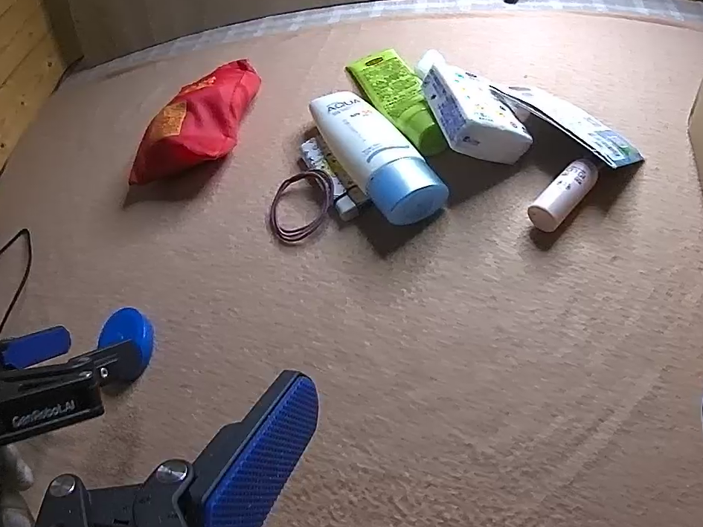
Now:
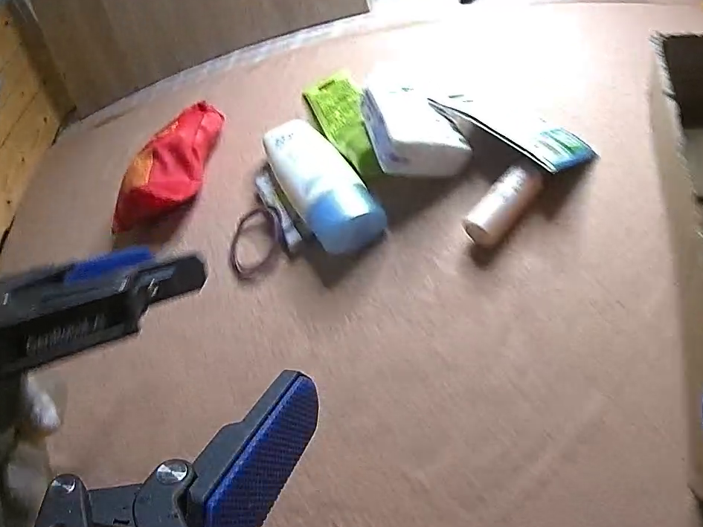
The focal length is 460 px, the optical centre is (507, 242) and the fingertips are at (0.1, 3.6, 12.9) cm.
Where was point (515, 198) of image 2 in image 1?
[577, 189]
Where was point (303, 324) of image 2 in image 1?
[356, 293]
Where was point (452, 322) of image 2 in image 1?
[515, 300]
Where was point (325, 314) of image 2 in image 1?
[380, 284]
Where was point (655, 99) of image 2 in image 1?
[696, 115]
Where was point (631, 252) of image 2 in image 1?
[678, 249]
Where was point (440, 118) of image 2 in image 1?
[503, 106]
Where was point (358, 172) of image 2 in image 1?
[418, 149]
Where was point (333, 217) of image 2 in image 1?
[394, 188]
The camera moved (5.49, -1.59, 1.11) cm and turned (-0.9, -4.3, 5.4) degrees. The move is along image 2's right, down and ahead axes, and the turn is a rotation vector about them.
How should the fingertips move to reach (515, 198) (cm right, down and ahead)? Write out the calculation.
Same point in image 1: (577, 189)
Lens distortion: small
Without the rotation = (577, 189) rotated by (0.9, 4.3, -5.4) degrees = (607, 173)
Shift in x = 607 - 515 = 92 px
Pixels from centre = 607 - 507 = 100 px
Depth = (focal length · move right - pixels from centre · move ahead) / shift = (460 · 5.49 - 100 · 1.11) / 92 = (2525.4 - 111) / 92 = 2414.4 / 92 = 26.2 cm
Right of the camera = (x - centre x) · depth / focal length = (515 - 507) · 26.2 / 460 = 0.5 cm
Down from the camera = (y - centre y) · depth / focal length = (198 - 242) · 26.2 / 460 = -2.5 cm
Offset = (right, down, depth) - fingertips = (0.5, -2.5, 26.2) - (0.1, 3.6, 12.9) = (0.4, -6.1, 13.3) cm
Would the fingertips close on that exact spot? no
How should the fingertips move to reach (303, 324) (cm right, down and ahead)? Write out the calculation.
Same point in image 1: (356, 293)
Lens distortion: too large to triangulate
Depth ≈ 24.8 cm
Right of the camera ≈ -12.0 cm
Down from the camera ≈ 4.8 cm
Offset = (right, down, depth) - fingertips = (-12.0, 4.8, 24.8) - (0.1, 3.6, 12.9) = (-12.1, 1.2, 11.9) cm
Would the fingertips close on that exact spot? no
